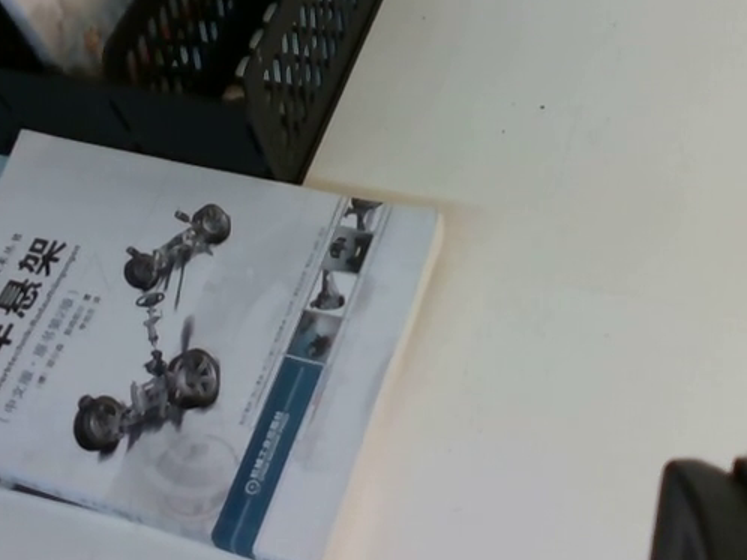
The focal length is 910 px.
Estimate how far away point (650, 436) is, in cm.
42.4
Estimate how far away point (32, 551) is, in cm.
44.4
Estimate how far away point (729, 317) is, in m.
0.447
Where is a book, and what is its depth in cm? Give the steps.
Pixel: (155, 343)
Opposite edges: (102, 511), (200, 169)
Apparent size = √((200 - 102)² + (511 - 169)²) = 356 px
Actual size ≈ 19.0 cm
Distance from the camera = focal length · actual size / apparent size = 910 · 19.0 / 356 = 48.6 cm
